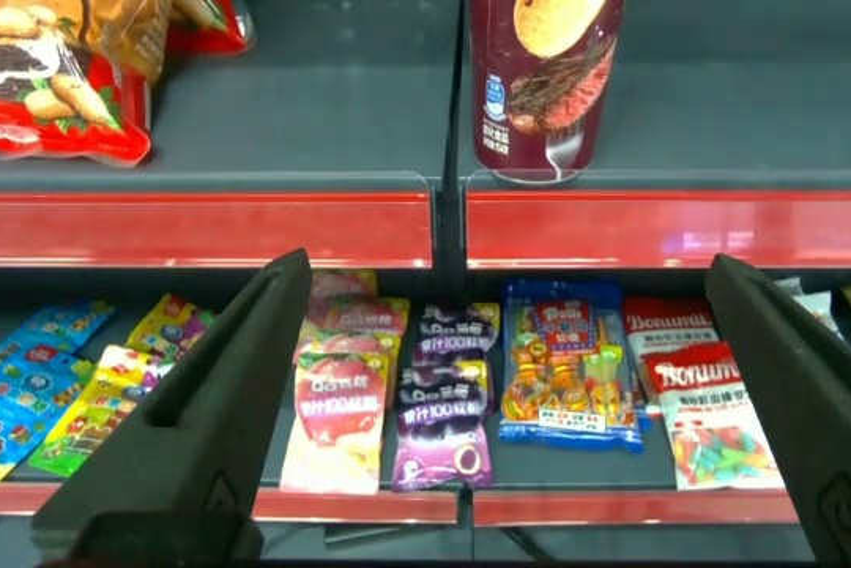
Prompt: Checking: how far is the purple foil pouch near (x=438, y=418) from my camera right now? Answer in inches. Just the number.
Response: 23.0

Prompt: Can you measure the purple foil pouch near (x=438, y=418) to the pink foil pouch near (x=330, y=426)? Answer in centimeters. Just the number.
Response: 12.1

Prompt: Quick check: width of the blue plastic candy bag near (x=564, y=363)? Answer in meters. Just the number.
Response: 0.145

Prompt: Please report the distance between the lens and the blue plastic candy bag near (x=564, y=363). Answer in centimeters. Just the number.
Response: 61.6

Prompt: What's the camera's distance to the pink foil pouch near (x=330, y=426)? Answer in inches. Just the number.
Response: 22.5

